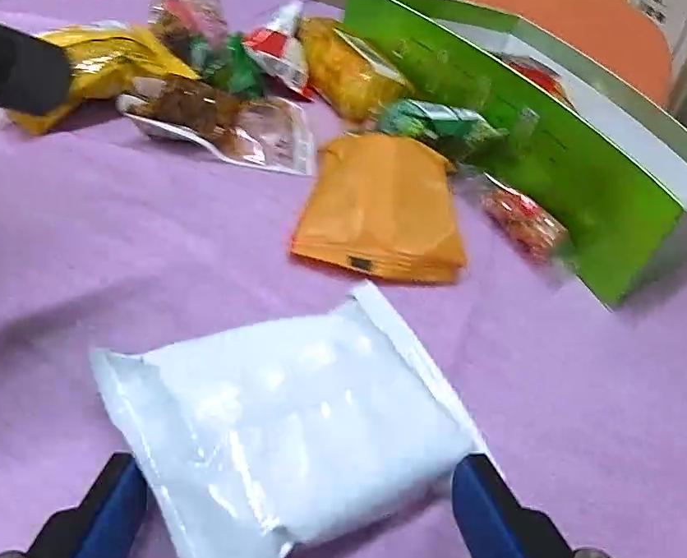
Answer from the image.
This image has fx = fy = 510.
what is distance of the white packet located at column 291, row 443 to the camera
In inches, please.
~4.6 in

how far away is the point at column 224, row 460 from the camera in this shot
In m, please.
~0.110 m

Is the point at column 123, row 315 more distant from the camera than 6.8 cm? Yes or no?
Yes

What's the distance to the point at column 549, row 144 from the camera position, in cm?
~24.0 cm

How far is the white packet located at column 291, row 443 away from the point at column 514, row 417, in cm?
~9.1 cm

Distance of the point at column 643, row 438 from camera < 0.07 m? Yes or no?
No

